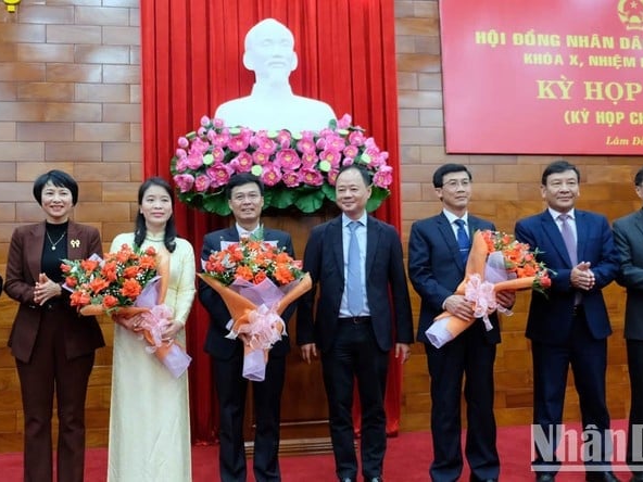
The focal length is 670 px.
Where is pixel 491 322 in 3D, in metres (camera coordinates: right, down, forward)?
(0.73, 0.36, 2.96)

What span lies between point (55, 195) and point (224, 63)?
1788mm

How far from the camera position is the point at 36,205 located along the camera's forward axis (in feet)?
12.9

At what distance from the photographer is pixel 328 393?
295 centimetres

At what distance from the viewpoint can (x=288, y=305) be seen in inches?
108

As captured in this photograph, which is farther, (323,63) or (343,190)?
(323,63)

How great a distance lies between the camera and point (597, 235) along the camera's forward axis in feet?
10.2

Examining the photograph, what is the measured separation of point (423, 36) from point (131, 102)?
194cm

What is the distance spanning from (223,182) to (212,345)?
0.93 m

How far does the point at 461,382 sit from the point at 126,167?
7.75 feet

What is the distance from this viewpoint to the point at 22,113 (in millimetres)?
3946

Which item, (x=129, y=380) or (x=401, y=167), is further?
(x=401, y=167)

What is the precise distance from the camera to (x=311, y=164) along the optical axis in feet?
11.0

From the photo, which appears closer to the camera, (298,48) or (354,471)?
(354,471)

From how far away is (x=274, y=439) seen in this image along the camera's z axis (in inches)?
111

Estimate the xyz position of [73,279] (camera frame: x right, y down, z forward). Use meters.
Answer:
(-0.91, 0.14, 2.41)

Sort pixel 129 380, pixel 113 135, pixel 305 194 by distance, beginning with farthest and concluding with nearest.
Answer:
pixel 113 135, pixel 305 194, pixel 129 380

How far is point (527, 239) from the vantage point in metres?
3.16

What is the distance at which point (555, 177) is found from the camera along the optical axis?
3.10m

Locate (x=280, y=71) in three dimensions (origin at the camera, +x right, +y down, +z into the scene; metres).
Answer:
(-0.24, -0.98, 3.88)

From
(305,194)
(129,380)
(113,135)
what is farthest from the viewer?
(113,135)

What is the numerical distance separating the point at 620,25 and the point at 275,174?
2.90 metres

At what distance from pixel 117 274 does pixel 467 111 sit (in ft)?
9.28
